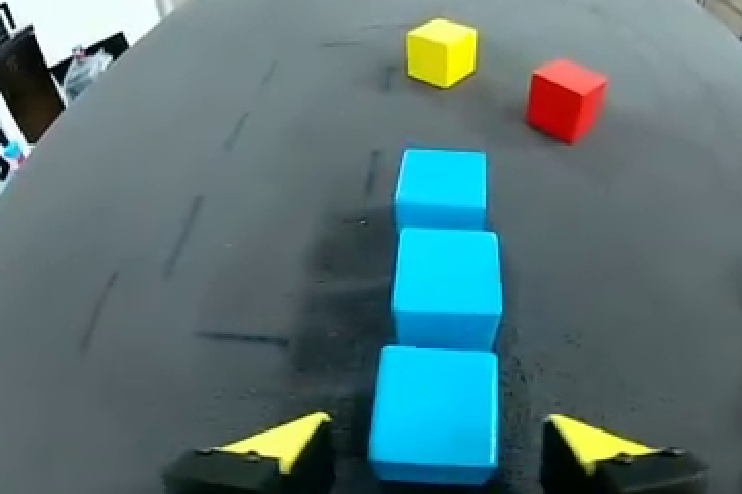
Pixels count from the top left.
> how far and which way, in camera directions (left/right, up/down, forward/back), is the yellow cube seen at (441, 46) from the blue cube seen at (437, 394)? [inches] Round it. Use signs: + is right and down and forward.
[0, -6, 5]
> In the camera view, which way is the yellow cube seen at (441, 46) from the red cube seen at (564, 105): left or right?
left
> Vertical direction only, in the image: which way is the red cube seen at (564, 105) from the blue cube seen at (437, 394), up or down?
up
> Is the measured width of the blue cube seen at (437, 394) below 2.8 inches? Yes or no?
Yes
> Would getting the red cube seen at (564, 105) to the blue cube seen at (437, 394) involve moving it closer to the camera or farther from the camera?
closer
